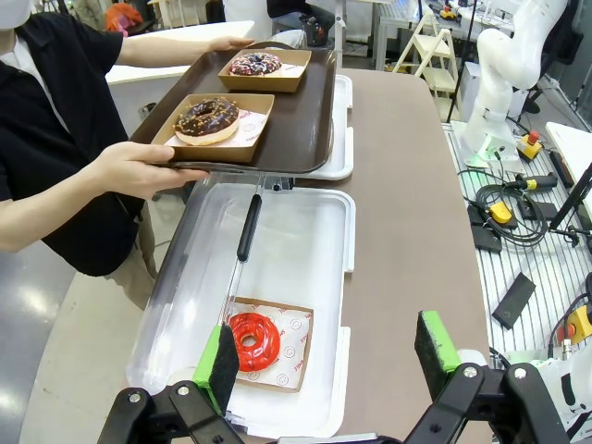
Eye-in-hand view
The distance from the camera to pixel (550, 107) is 2.548 m.
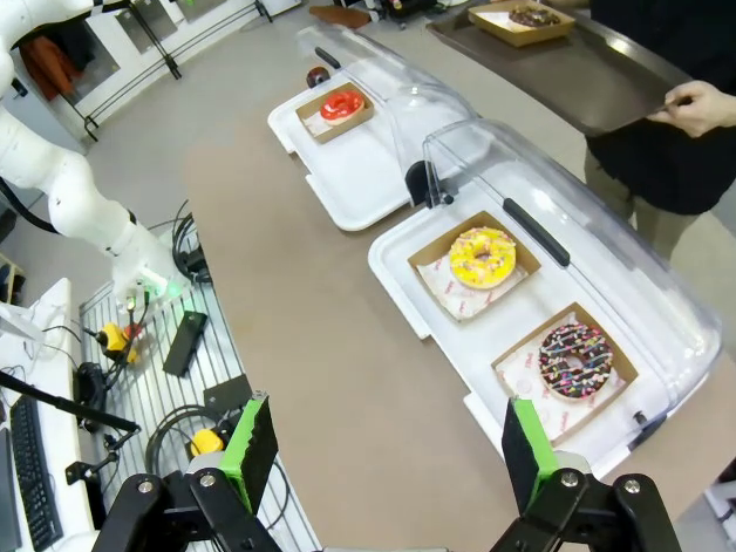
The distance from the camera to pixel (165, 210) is 2.280 m.
